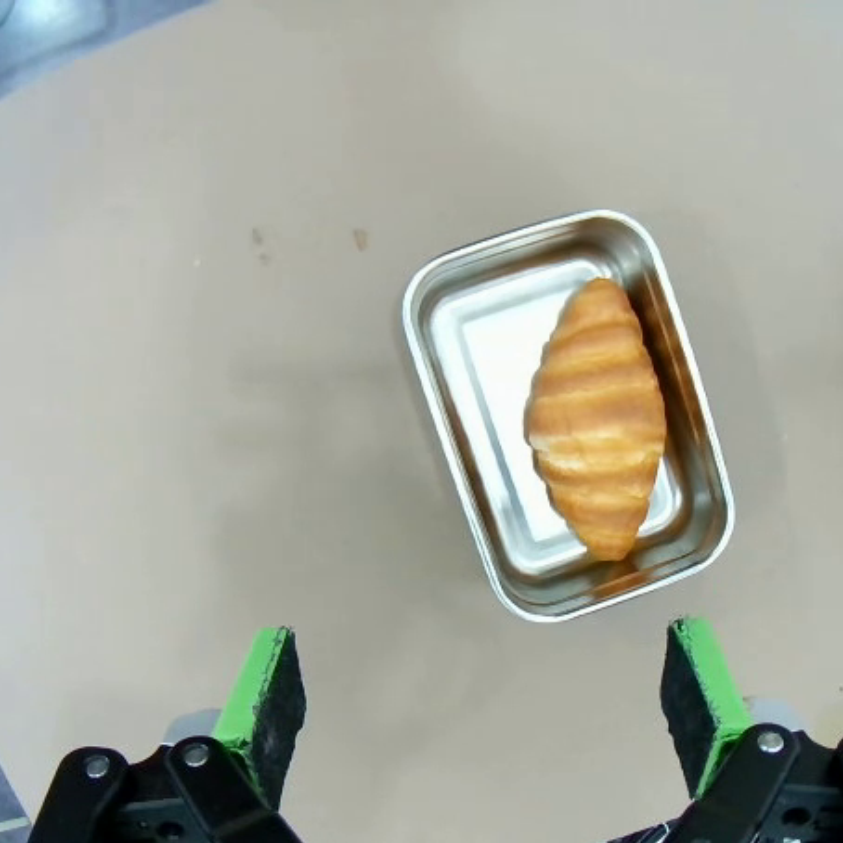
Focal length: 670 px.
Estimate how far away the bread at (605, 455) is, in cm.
35.0
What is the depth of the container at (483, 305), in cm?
33.4
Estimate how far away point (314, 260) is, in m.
0.35
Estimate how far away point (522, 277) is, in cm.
35.4
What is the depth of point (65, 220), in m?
0.34
